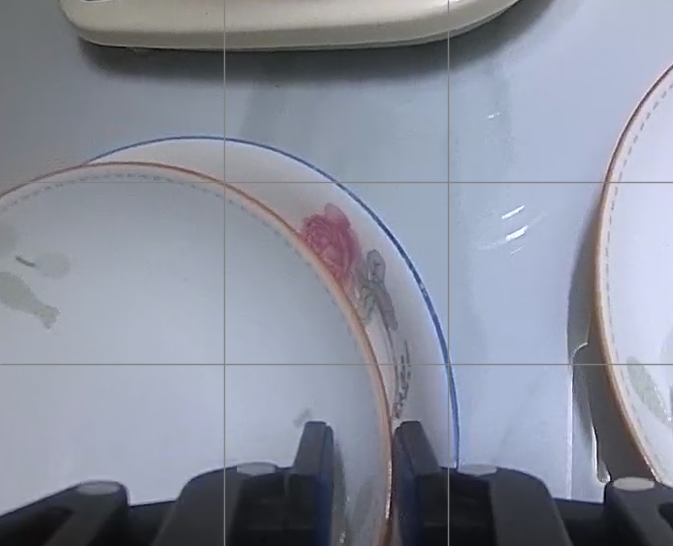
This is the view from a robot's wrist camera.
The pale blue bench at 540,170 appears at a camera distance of 22 cm.
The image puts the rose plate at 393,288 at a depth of 16 cm.
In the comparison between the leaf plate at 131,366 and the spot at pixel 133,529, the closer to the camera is the spot at pixel 133,529.
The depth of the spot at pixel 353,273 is 16 cm.
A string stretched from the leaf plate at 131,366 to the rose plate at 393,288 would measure 8 cm.
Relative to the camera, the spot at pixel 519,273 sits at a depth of 21 cm.
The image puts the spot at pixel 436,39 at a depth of 24 cm.
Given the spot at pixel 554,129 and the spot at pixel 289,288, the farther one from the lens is the spot at pixel 554,129.
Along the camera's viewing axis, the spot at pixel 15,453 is 19 cm out.
